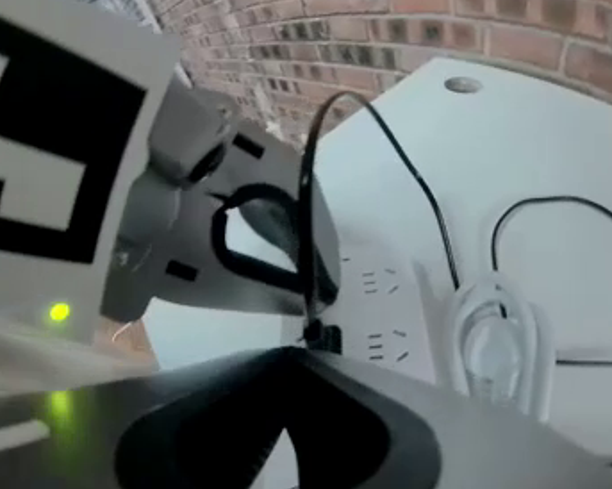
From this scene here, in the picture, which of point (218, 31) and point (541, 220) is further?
point (218, 31)

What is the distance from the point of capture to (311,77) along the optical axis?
69.9 centimetres

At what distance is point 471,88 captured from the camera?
318 mm

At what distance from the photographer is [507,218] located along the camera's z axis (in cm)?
20.1

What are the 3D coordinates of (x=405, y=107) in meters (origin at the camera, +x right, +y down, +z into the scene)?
(0.138, -0.182, 0.327)

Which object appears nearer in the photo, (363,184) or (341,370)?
(341,370)

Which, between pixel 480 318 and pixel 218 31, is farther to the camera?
pixel 218 31

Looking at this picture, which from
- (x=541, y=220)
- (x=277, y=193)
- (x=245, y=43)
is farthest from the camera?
(x=245, y=43)

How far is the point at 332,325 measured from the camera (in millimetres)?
164

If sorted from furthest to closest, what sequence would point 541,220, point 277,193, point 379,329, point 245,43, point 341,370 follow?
point 245,43
point 541,220
point 379,329
point 277,193
point 341,370

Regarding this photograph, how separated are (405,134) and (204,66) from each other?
138.2 centimetres

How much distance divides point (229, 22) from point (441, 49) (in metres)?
0.778

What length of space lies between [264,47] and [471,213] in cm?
85.1

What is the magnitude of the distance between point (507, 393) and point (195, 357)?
215mm

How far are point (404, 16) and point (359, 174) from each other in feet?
1.225

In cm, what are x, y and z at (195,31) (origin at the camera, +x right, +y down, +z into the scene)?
(-51.1, -98.7, 96.9)

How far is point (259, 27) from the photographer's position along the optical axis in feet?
2.215

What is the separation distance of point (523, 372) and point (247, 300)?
0.145 m

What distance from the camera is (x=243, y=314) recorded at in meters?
0.219

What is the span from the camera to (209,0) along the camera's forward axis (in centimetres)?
72.4

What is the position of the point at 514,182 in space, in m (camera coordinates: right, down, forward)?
(0.199, -0.054, 0.217)

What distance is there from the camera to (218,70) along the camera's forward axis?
3.621ft

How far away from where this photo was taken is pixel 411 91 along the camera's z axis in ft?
1.145
